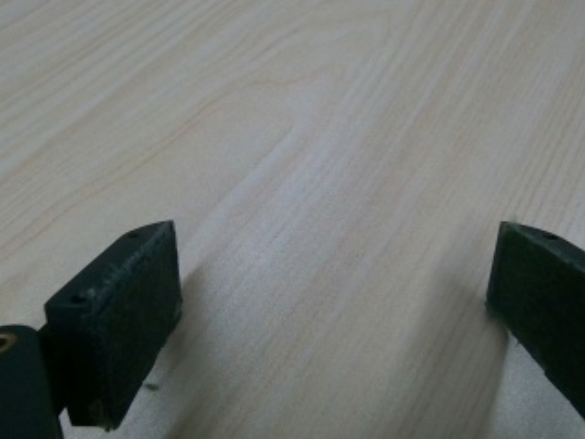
Query: How far does the spot at 158,374 lie from the point of view of this shot, in mm? Return JSON.
Result: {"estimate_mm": 95}
Query: More than 50 millimetres between the camera and the spot at 317,368? Return JSON.
Result: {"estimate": true}
Query: Is the distance from the camera to the spot at 15,295 smaller than the distance from the camera to the spot at 148,341? Return JSON.
Result: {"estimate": false}
Query: What's the extra depth of the spot at 185,57 beyond the spot at 454,192, in mm? Return JSON.
Result: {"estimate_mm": 29}
Query: How far is the spot at 430,240 from where the picture was taken, in mm? Return JSON.
Result: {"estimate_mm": 110}
